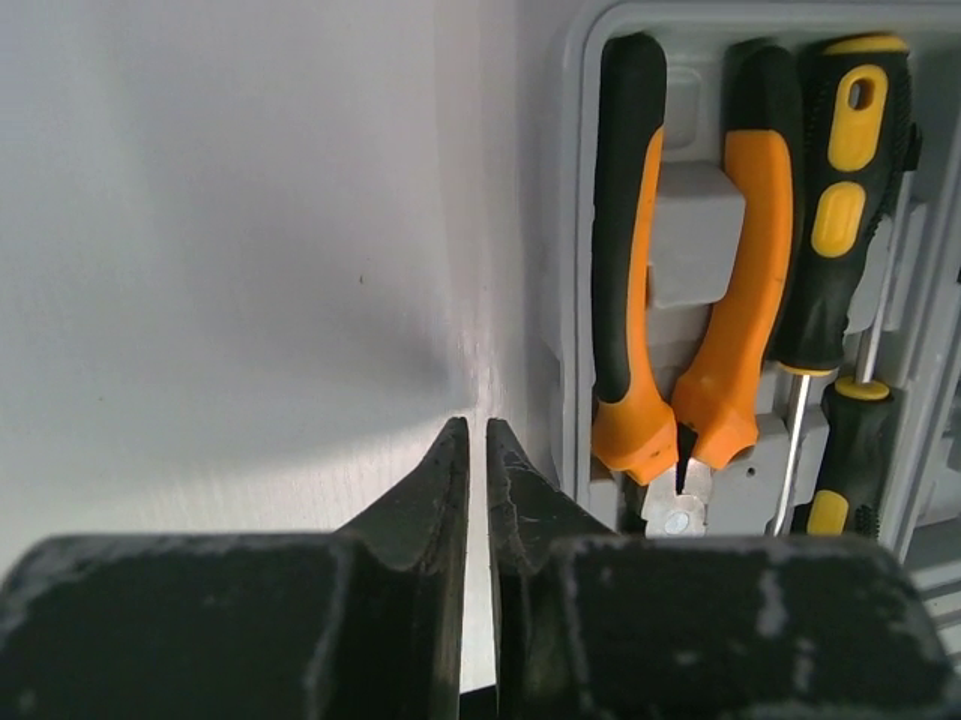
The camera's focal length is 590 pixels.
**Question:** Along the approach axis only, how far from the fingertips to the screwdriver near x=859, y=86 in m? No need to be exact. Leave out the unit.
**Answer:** 0.05

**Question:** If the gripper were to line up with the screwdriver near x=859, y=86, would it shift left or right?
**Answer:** right

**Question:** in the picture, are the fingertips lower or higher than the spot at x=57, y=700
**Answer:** higher

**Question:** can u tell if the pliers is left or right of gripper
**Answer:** right

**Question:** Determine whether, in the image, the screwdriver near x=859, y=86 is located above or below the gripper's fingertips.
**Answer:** above

